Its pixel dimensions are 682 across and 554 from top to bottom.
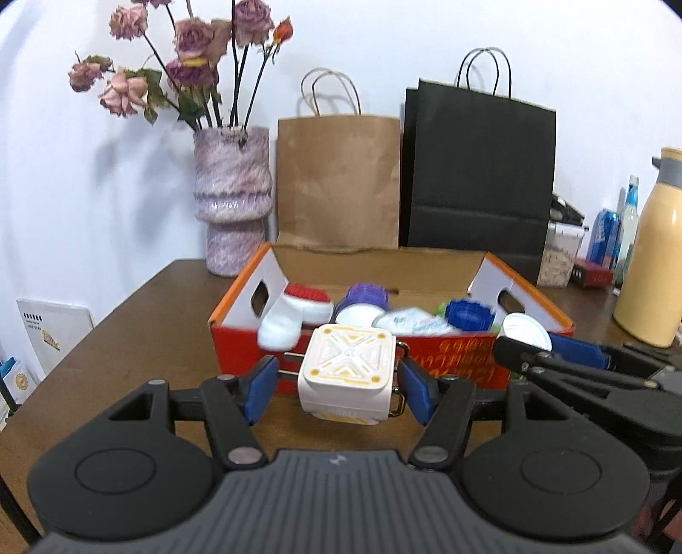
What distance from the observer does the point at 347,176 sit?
487 millimetres

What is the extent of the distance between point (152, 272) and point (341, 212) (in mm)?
450

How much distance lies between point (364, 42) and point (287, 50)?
14.0cm

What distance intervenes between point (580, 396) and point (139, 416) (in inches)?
6.21

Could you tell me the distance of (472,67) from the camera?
0.462 meters

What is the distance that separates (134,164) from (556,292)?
0.881m

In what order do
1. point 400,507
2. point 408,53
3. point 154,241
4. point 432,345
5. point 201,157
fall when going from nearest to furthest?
1. point 400,507
2. point 432,345
3. point 201,157
4. point 408,53
5. point 154,241

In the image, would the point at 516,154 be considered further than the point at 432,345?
Yes

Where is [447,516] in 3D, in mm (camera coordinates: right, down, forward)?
(18, 39, 41)

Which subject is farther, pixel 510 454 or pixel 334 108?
pixel 334 108

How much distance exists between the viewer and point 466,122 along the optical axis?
414 millimetres

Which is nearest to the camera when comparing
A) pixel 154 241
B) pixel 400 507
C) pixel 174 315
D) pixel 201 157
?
pixel 400 507

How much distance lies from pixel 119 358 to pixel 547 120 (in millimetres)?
697

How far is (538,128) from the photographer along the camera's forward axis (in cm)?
40.1

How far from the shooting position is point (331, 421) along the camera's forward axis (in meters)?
0.239

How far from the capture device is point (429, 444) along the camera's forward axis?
0.211 ft

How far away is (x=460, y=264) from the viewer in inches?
17.85

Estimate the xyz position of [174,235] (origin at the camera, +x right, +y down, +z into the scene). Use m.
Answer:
(-0.343, -0.101, 0.596)

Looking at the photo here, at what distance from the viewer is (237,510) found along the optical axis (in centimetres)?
4.2

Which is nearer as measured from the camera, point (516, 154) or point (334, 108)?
point (516, 154)

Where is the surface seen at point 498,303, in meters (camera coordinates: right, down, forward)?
(0.210, 0.025, 0.383)

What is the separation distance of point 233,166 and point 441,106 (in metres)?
0.323

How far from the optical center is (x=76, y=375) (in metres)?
0.246
